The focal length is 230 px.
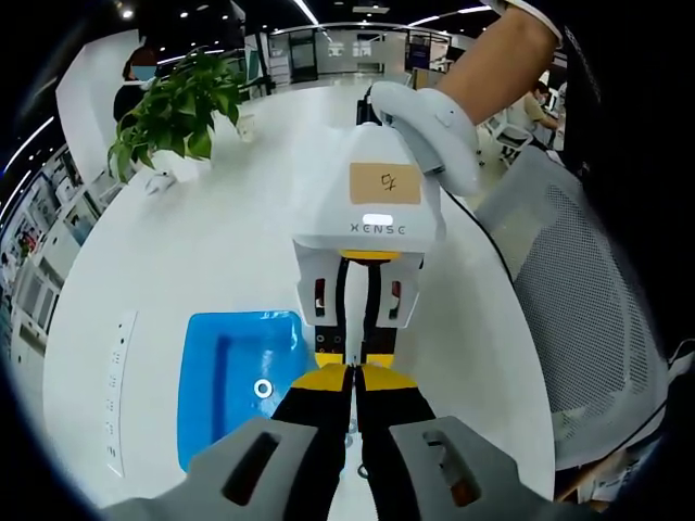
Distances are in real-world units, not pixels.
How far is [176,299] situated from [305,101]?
106.7 centimetres

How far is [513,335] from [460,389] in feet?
0.315

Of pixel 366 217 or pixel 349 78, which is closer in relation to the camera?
pixel 366 217

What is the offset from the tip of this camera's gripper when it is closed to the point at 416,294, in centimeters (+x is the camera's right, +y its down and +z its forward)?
(4.0, -3.6, 3.6)

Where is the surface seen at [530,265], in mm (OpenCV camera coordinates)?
(293, 6, 294)

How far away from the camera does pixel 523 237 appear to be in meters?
0.306

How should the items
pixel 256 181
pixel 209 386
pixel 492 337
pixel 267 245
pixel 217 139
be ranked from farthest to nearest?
1. pixel 217 139
2. pixel 256 181
3. pixel 267 245
4. pixel 492 337
5. pixel 209 386

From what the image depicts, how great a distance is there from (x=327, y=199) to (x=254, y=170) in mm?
474

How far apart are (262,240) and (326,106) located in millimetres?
785

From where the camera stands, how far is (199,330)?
7.50 inches

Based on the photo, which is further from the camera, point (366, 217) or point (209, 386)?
point (209, 386)

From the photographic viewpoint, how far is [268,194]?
15.58 inches

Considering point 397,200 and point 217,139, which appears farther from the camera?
point 217,139

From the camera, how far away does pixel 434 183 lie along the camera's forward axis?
95 millimetres

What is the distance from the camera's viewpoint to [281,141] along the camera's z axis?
1.839 ft

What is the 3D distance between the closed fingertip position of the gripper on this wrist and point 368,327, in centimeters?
4.5

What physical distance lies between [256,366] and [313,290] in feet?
0.426

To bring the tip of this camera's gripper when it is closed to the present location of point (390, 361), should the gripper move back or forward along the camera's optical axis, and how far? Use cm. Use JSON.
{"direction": "forward", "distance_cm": 4.2}

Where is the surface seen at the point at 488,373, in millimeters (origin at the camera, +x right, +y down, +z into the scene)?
(146, 120, 193)

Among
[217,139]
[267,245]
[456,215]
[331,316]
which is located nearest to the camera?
[331,316]

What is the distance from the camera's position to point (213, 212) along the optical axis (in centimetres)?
37.6

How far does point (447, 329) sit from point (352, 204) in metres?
0.208

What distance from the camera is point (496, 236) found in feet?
1.084

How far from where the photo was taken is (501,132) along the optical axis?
1.464m

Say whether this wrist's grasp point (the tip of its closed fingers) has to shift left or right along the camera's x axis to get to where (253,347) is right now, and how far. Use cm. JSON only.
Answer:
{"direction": "left", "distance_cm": 11.1}

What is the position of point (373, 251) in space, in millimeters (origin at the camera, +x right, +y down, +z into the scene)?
(8, -4, 88)

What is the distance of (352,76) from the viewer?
14.416ft
